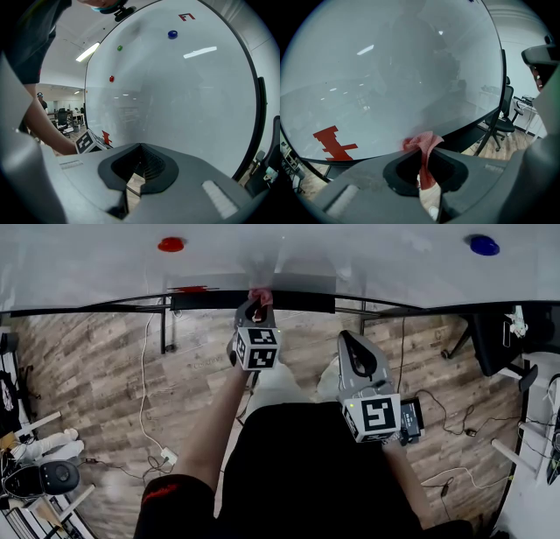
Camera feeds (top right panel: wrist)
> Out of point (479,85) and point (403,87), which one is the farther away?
Point (479,85)
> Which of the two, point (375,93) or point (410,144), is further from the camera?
Point (410,144)
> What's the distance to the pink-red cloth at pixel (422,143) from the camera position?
Around 0.098 meters
